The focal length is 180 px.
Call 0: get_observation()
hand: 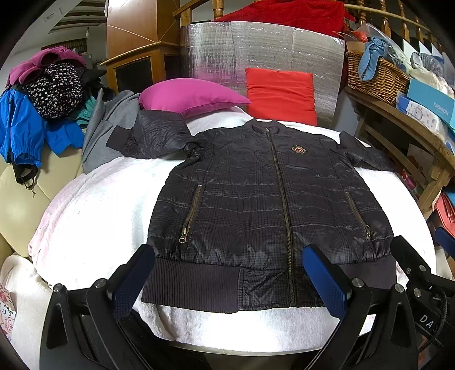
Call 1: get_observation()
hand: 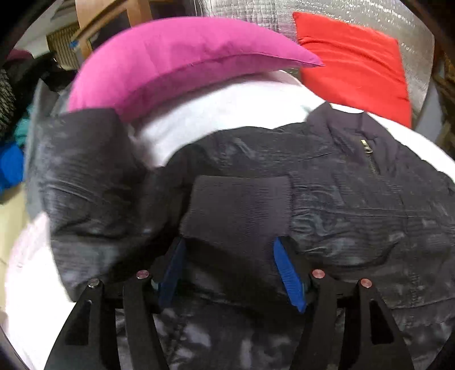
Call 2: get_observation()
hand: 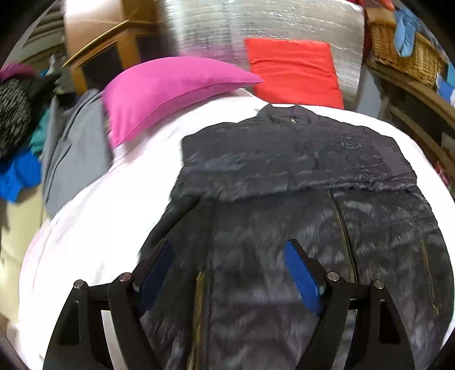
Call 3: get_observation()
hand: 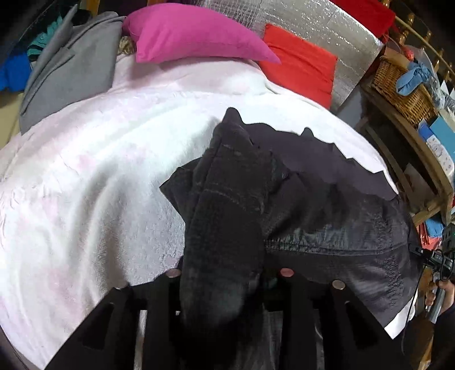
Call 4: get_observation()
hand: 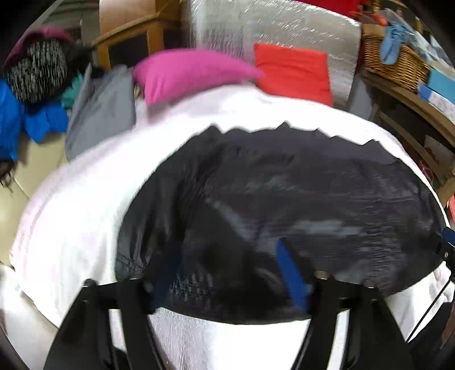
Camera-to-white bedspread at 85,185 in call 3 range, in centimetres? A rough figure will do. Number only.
15
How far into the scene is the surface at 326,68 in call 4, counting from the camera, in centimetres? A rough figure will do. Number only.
63
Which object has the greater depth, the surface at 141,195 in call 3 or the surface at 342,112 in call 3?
surface at 342,112 in call 3
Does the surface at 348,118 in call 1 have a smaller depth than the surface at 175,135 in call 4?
yes
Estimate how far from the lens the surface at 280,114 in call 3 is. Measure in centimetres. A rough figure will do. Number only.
40
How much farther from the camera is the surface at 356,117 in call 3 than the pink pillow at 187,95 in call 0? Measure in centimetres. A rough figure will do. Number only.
34
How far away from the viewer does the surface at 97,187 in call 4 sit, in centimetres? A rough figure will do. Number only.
29
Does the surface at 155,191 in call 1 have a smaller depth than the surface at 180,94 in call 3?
yes
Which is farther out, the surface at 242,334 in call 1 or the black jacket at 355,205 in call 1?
black jacket at 355,205 in call 1
